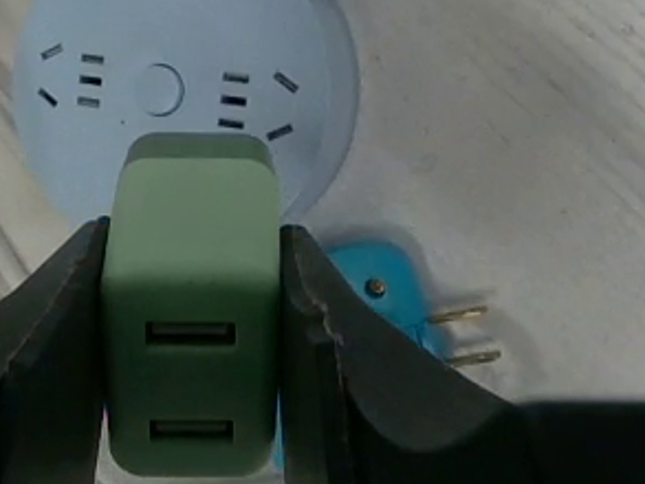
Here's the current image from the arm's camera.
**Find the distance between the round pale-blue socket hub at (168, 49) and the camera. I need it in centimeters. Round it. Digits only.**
24

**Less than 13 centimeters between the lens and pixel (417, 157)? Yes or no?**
no

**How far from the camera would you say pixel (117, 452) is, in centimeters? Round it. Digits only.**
13

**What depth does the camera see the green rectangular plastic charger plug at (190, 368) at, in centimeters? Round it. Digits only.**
13

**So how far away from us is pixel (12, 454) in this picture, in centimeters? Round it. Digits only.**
8

